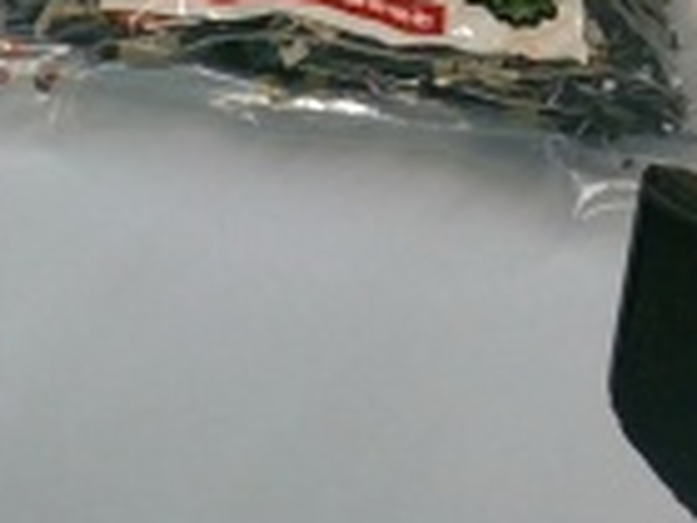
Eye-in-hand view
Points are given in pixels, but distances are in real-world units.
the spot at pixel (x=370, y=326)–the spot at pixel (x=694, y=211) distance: 13.2 cm
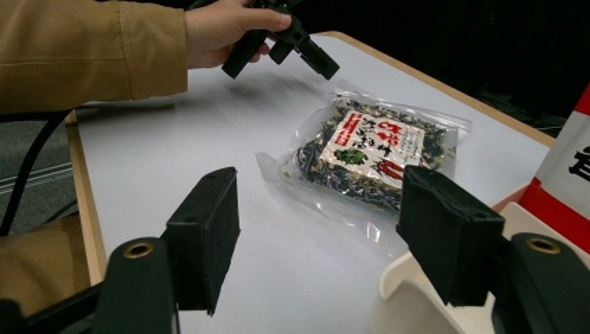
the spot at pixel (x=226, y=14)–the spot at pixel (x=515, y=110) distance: 210.0 cm
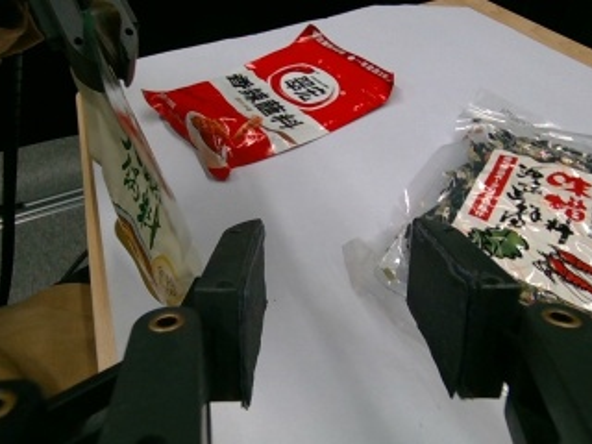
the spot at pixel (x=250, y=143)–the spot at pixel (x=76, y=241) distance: 104.4 cm
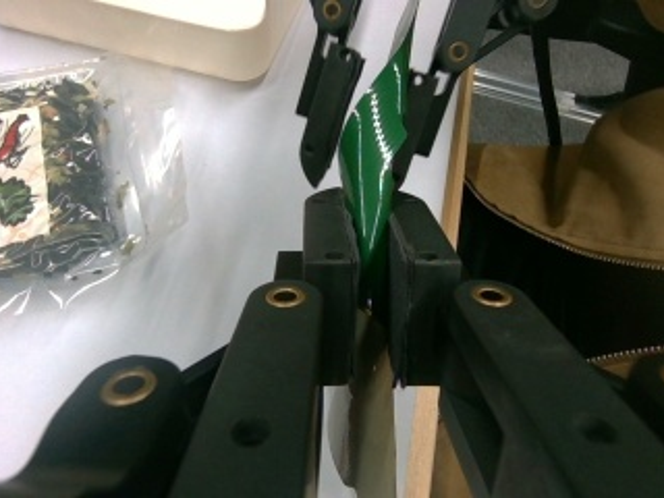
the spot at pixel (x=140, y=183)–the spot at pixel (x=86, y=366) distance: 11.0 cm
